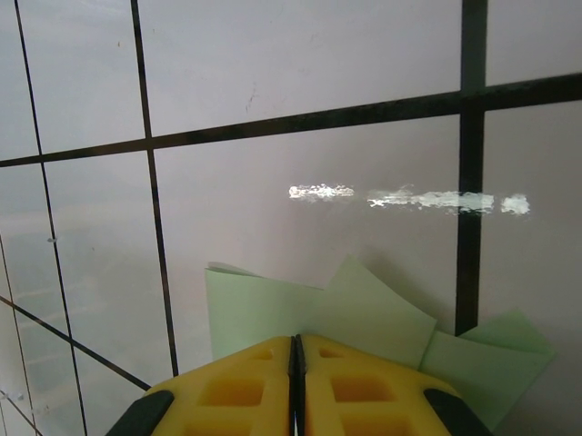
The distance between the camera and the paper at <364, 316> comes out to 8 centimeters.
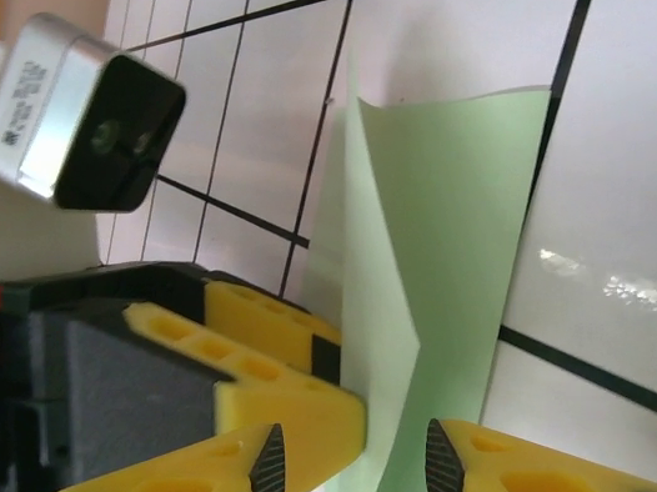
The distance between the camera and the worktop at <646, 149> comes out to 10 centimeters.
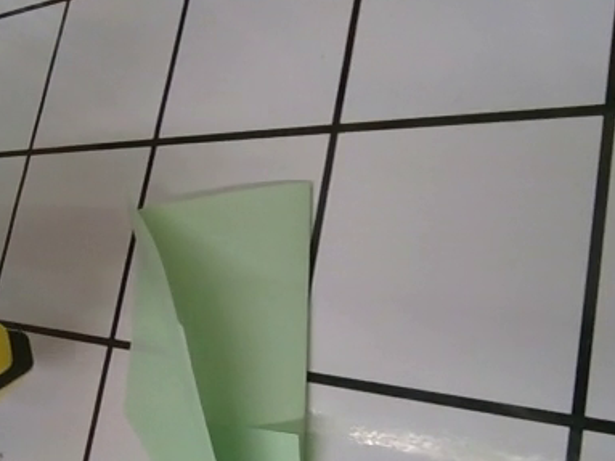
The distance between the camera and the surface at <293, 452> comes out to 23 centimeters.
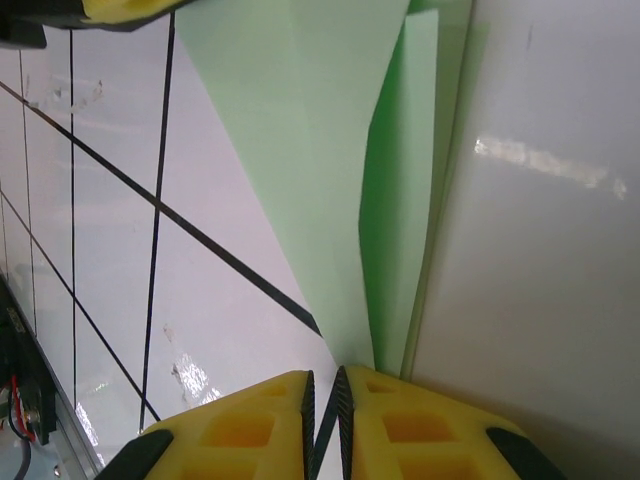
The distance between the camera and the paper plane at <320, 149> comes out to 9 centimeters.
